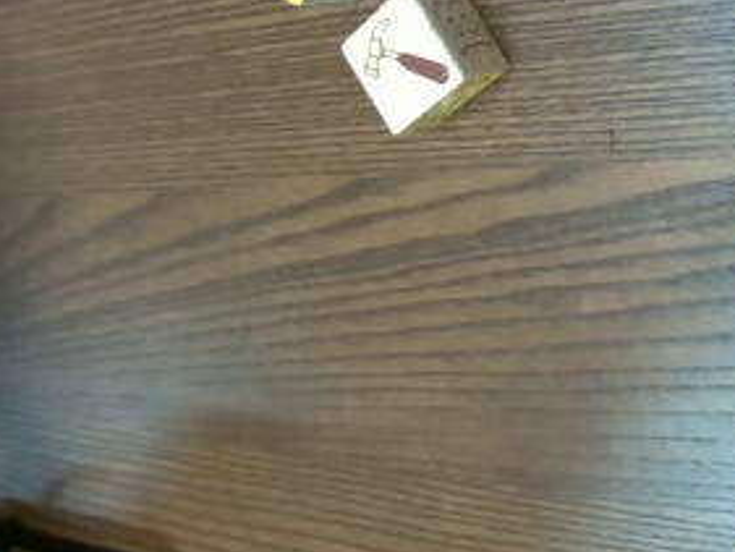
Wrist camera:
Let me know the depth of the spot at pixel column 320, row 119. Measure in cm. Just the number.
30

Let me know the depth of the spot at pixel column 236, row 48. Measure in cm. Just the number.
32

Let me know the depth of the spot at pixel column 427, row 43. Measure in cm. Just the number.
23

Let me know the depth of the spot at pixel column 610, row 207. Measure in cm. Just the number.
25

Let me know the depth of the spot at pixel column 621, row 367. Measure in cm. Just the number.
26

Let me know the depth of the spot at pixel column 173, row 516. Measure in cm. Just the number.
45

